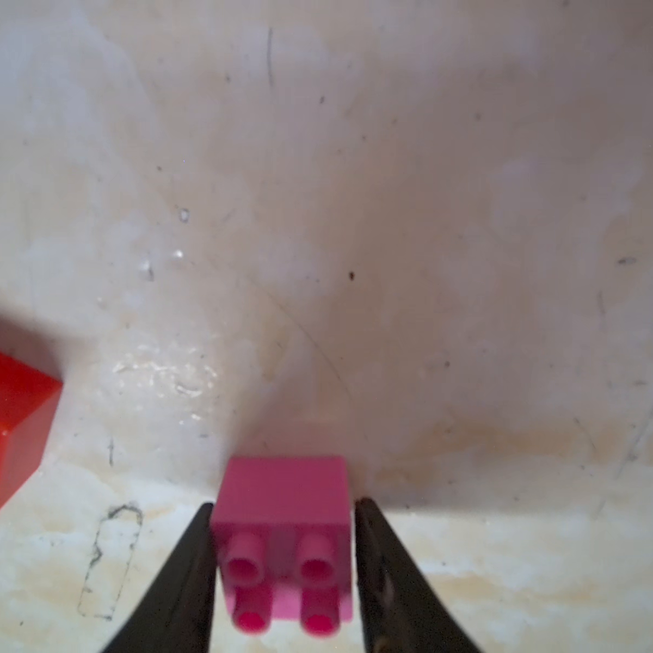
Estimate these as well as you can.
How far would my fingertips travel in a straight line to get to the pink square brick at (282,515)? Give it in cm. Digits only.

1.7

